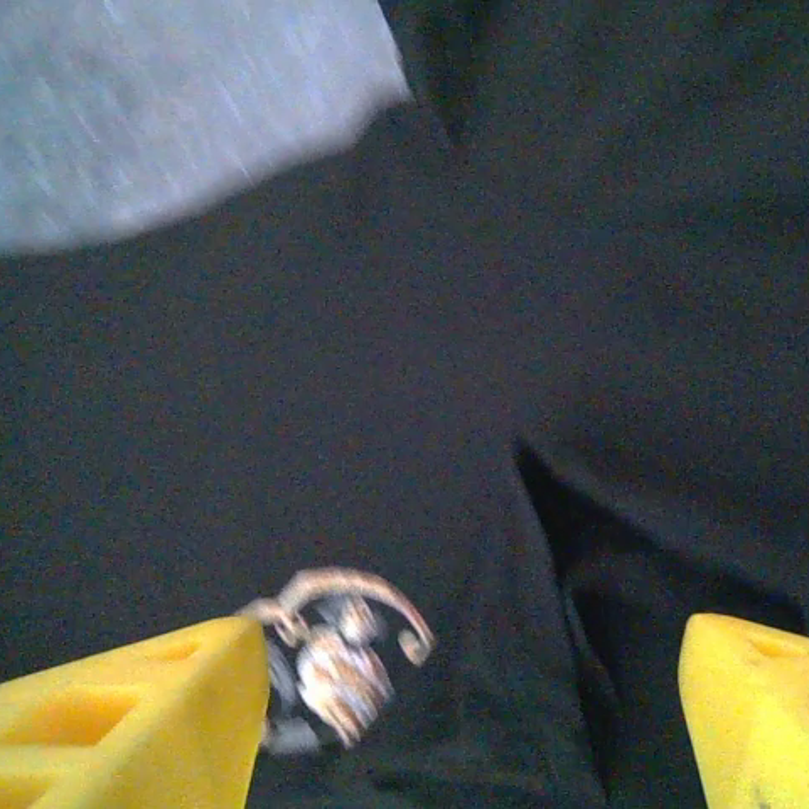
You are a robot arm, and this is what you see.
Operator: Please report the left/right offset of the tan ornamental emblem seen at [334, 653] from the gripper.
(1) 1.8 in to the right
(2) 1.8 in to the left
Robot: (2) 1.8 in to the left
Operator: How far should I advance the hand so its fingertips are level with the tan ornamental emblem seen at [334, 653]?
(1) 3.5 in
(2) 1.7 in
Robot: (1) 3.5 in
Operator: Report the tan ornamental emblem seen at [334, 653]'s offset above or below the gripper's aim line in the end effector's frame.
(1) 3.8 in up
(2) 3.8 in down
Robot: (2) 3.8 in down
